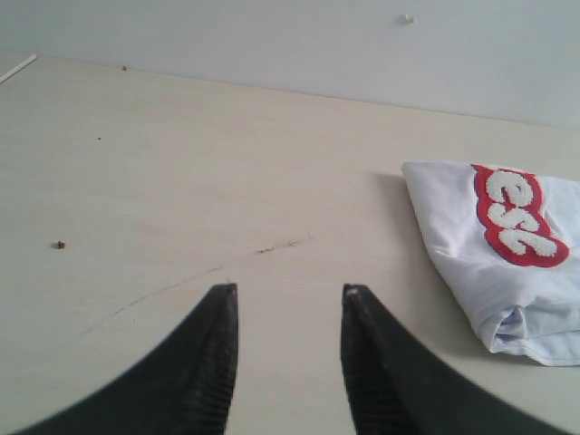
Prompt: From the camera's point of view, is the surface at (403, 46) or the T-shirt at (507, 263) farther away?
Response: the surface at (403, 46)

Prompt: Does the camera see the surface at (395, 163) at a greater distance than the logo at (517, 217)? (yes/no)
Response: yes

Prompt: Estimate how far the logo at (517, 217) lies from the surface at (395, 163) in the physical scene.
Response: 15.0 centimeters

